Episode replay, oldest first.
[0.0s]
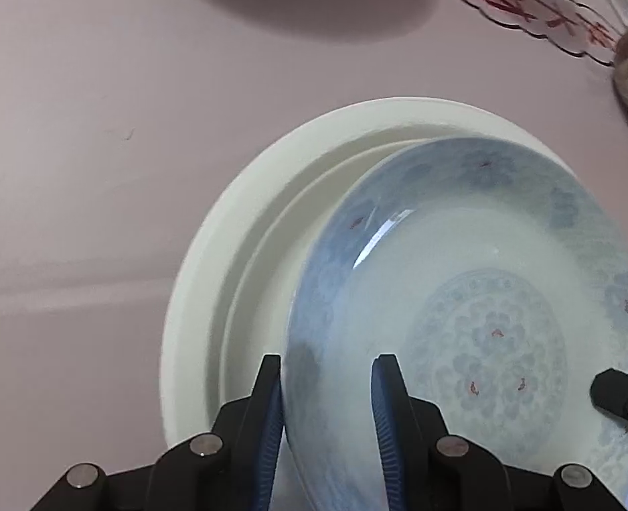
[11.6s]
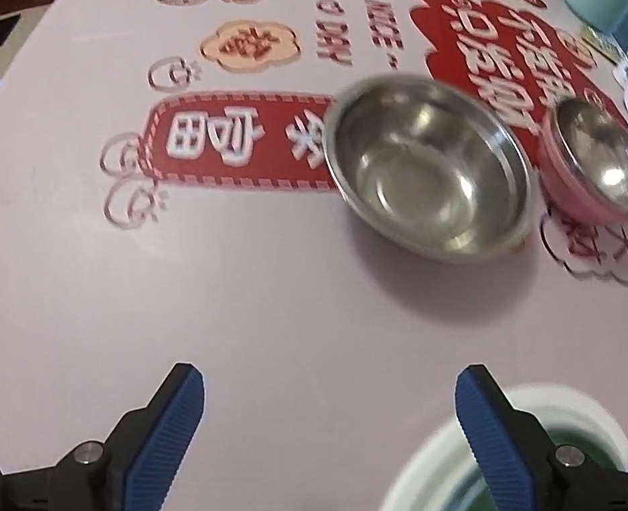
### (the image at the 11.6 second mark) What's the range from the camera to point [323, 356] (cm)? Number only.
24.3

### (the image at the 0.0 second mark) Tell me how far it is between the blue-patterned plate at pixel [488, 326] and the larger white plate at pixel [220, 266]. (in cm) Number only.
10.5

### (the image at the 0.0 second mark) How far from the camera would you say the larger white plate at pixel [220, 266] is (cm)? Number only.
12.8

